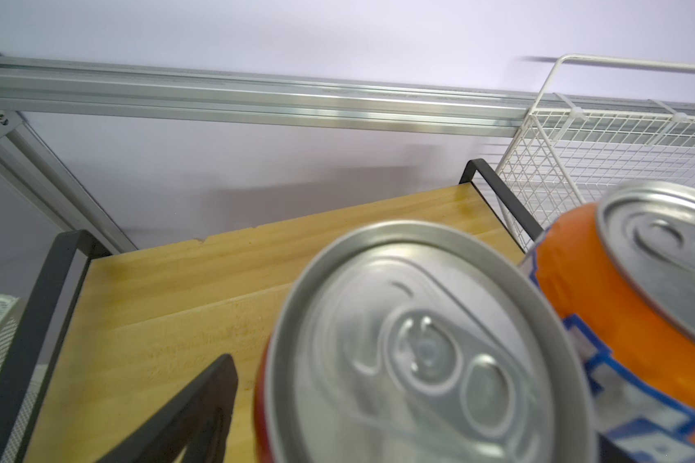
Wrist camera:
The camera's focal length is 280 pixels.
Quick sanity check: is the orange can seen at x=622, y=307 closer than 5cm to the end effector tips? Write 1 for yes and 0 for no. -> 0
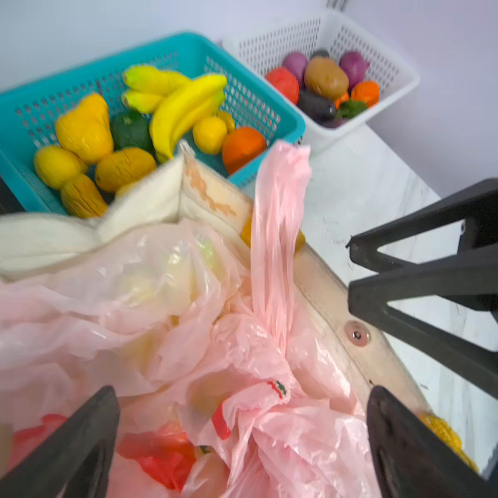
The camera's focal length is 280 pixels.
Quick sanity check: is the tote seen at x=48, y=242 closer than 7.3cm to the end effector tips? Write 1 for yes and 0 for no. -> 0
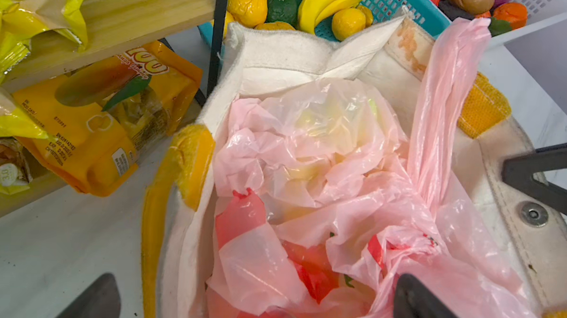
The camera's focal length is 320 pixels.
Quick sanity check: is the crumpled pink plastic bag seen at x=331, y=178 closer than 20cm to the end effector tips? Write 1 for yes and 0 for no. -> 1
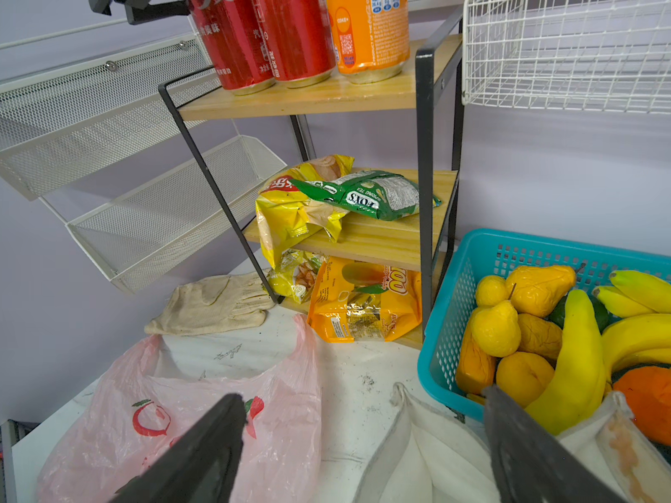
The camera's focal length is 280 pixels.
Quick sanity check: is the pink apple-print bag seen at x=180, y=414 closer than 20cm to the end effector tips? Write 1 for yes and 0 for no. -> 0
